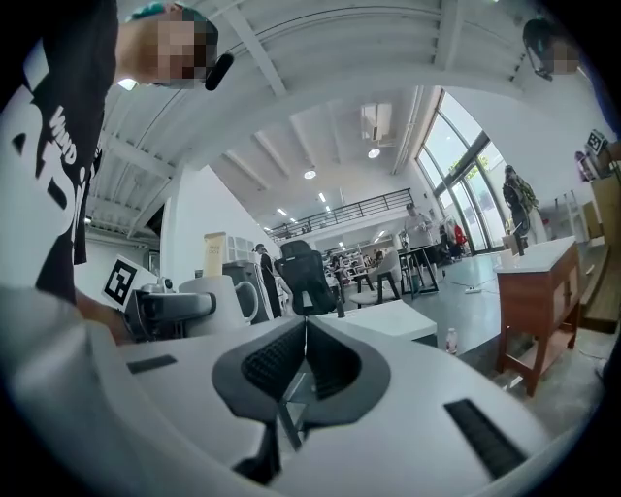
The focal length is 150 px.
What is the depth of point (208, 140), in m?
1.27
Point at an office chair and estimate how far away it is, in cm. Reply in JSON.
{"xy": [302, 277], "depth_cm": 137.6}
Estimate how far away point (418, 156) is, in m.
4.59
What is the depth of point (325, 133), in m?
4.67
